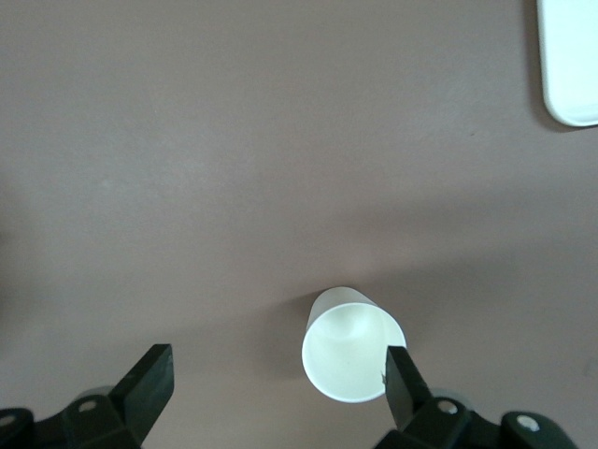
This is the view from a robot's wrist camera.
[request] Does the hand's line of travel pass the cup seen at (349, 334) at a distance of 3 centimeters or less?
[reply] no
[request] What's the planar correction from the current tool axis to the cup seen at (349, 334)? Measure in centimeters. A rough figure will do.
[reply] 6 centimeters right / 6 centimeters down
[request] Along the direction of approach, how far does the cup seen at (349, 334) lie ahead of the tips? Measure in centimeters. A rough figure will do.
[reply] 18 centimeters
